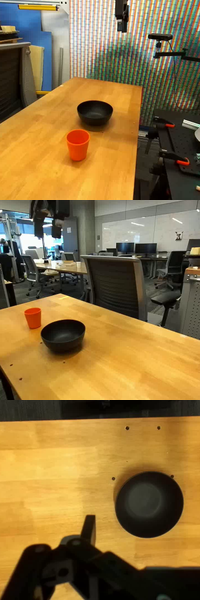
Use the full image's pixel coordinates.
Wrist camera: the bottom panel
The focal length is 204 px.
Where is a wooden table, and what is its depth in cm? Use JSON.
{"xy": [17, 505], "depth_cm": 55.2}
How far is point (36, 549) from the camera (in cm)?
10.5
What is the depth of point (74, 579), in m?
0.12
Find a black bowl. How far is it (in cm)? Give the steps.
Position in the image: (147, 504)
Edges: (115, 504), (183, 504)
Apparent size = 183 - 115 = 68 px
True size ~ 17.2 cm
Depth = focal length * true size / apparent size = 204 * 17.2 / 68 = 51.6 cm
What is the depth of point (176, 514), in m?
0.53
